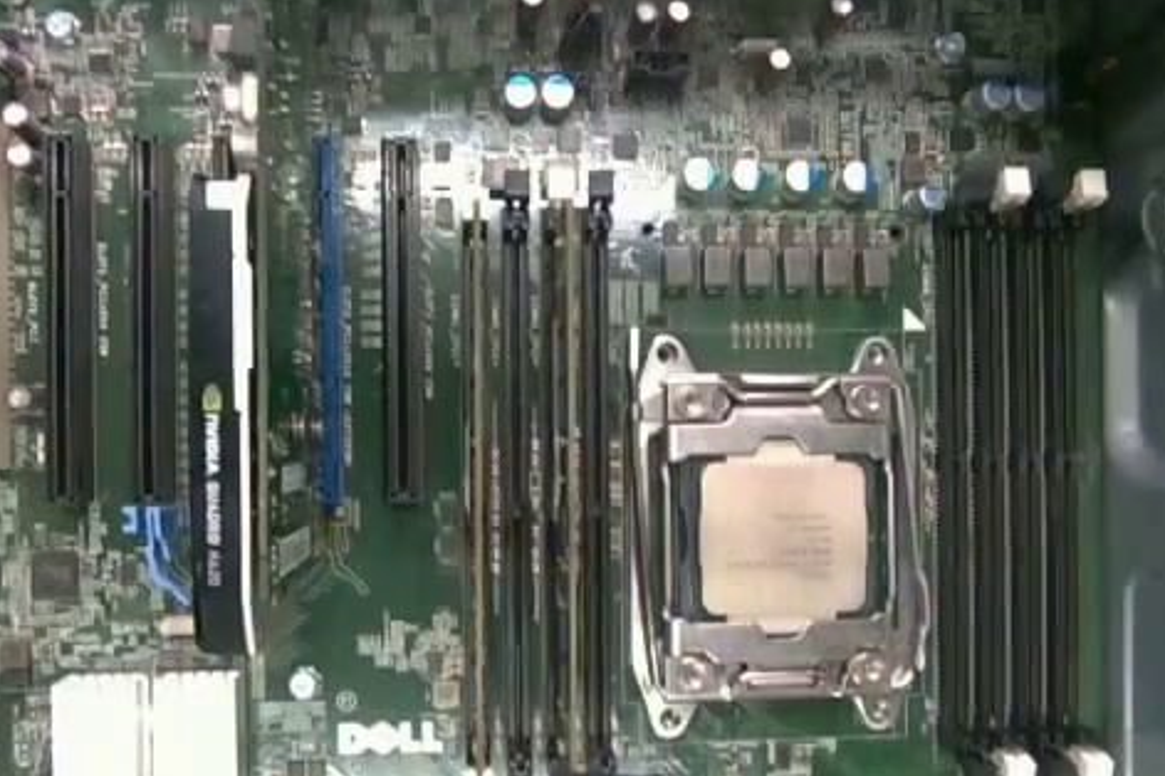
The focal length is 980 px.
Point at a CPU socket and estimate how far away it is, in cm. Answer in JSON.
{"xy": [777, 574], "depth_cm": 24.9}
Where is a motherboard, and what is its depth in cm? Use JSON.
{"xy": [463, 396], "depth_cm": 25.0}
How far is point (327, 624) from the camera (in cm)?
24.8
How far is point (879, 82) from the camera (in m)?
0.259
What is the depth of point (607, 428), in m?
0.251
